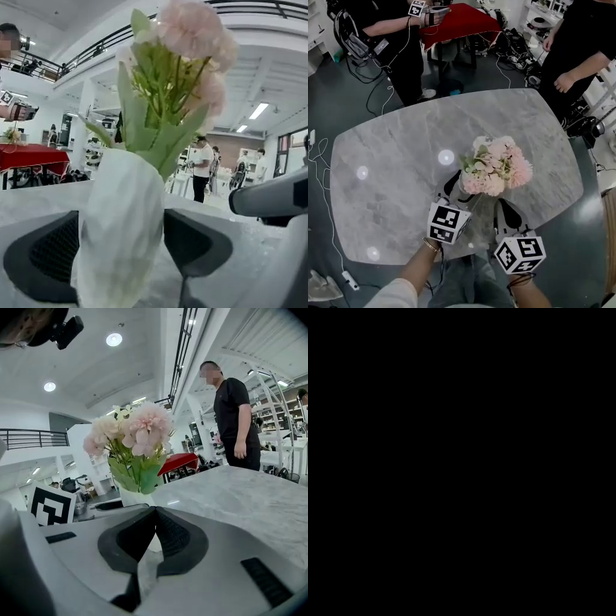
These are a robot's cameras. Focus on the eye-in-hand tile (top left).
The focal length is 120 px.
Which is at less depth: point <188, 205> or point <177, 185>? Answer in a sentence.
Point <188, 205> is nearer.
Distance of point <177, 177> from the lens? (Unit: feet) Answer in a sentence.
The camera is 7.8ft from point <177, 177>.
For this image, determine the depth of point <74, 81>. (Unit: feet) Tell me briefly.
8.5ft from the camera.
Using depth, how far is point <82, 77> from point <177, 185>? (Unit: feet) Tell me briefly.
Looks like 11.0ft.
